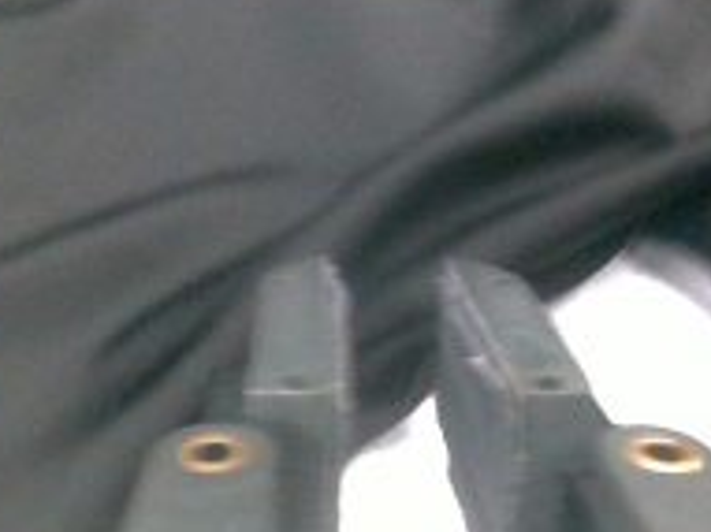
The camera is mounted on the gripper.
what is distance of the surface at column 649, row 24 to the camera
14.9 cm
I'd like to know which is nearer the camera: the surface at column 351, row 128 or the surface at column 362, row 440.
the surface at column 362, row 440
distance from the surface at column 493, row 466 to the surface at column 1, row 310?
8.6 cm
depth of the surface at column 1, row 310
12.7 cm
Any idea how far the surface at column 288, row 418 is from the surface at column 649, row 24?
11.1 cm
What distance is the surface at column 288, row 418 from the camera at?
7.5 cm
From this vantage point, how far off is the surface at column 683, row 507?
6.2 cm
how far apart the surface at column 351, row 128 and the surface at column 683, row 507
10.4 cm
